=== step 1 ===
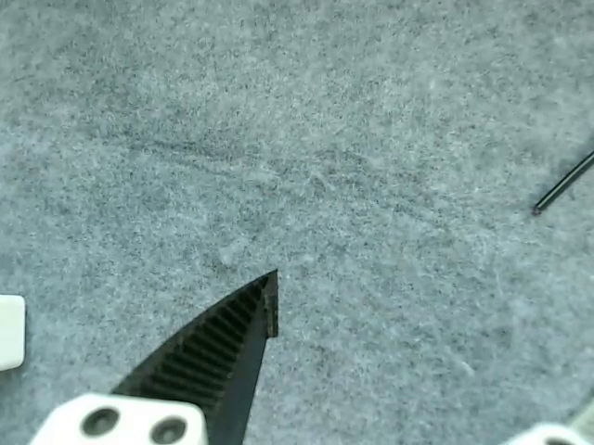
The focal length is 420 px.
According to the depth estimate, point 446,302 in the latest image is 16.1 cm from the camera.
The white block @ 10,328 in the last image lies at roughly 16.4 cm from the camera.
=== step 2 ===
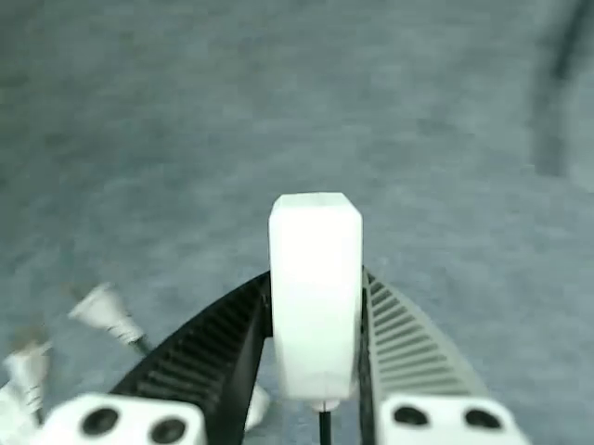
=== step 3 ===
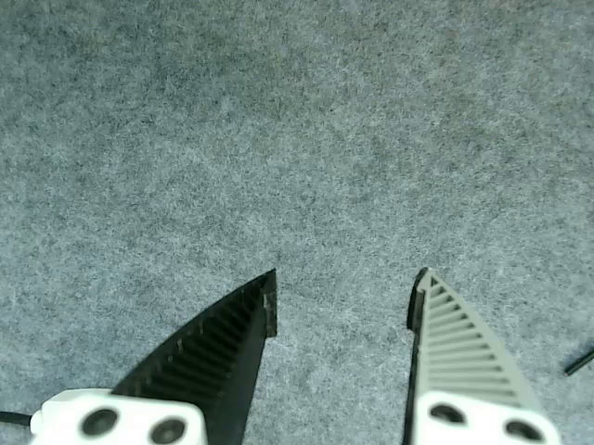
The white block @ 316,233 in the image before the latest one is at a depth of 10.3 cm.
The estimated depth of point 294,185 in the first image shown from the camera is 17.2 cm.
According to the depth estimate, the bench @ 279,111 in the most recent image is 20.1 cm from the camera.
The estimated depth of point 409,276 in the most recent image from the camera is 20.6 cm.
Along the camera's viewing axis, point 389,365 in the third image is 21.1 cm out.
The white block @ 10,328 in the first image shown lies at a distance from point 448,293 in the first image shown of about 17.1 cm.
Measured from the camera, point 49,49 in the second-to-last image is 21.0 cm away.
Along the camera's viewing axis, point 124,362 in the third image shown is 22.0 cm out.
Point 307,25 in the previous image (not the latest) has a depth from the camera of 18.7 cm.
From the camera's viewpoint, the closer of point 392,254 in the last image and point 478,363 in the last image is point 478,363 in the last image.
